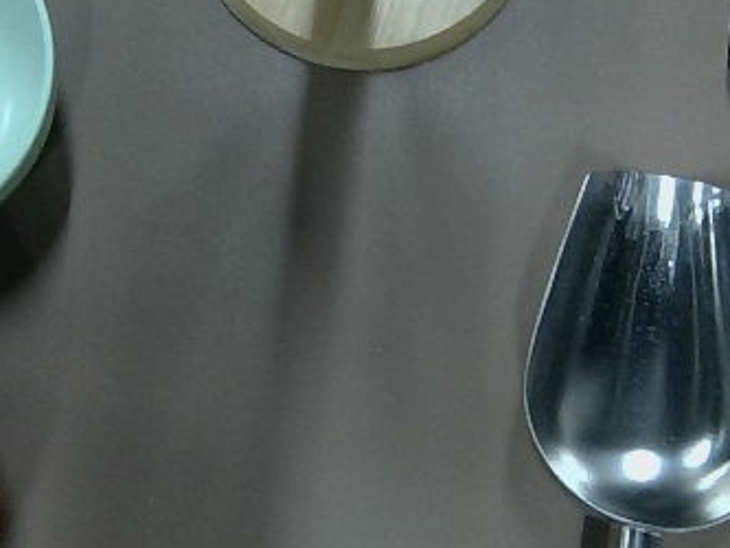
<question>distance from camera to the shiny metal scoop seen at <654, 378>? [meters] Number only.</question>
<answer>0.390</answer>
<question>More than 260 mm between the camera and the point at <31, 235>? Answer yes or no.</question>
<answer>yes</answer>
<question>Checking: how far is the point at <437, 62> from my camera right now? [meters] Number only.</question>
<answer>0.434</answer>
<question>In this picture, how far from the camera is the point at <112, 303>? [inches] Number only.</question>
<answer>16.4</answer>
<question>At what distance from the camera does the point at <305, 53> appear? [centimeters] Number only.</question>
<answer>43.0</answer>
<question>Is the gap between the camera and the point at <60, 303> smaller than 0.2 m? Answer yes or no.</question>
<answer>no</answer>
